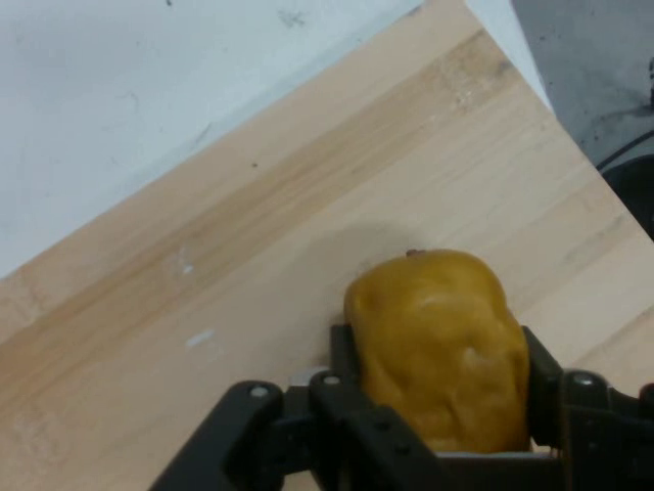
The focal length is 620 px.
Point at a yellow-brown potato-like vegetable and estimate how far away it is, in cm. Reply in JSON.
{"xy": [441, 345], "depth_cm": 15.5}
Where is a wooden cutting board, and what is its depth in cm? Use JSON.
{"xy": [207, 283], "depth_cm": 22.7}
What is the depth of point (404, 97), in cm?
24.2
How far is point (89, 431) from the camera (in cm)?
21.6
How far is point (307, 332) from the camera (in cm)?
22.5
